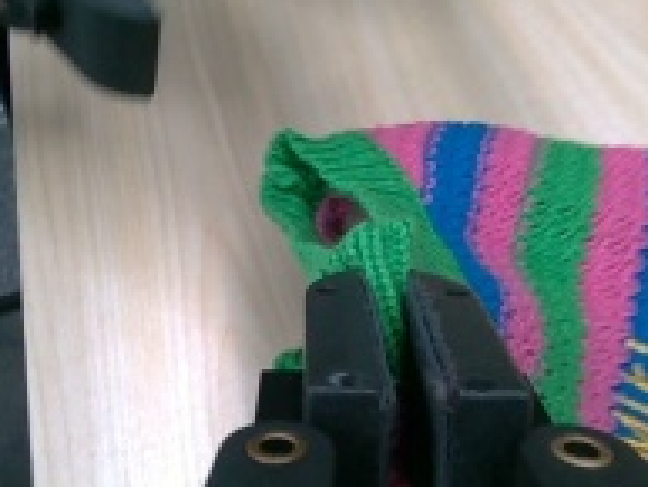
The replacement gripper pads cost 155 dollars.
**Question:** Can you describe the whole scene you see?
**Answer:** A striped knitted item in pink, blue and green lies on a pale wood-grain surface, with an opening at its green ribbed end. My black gripper jaws are at the bottom of the view, around part of the green fabric. Another dark object is partly visible in the top left corner.

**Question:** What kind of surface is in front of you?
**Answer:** It is a light surface with a wood-grain look, like a tabletop.

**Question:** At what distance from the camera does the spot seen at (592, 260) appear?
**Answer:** 197 mm.

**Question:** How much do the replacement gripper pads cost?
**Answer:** The replacement gripper pads cost 155 dollars.

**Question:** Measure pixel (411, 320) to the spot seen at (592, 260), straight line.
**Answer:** 116 mm.

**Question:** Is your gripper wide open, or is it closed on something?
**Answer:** My gripper looks mostly closed, with part of the green knitted fabric between its jaws.

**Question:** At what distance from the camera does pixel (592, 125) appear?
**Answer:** 248 mm.

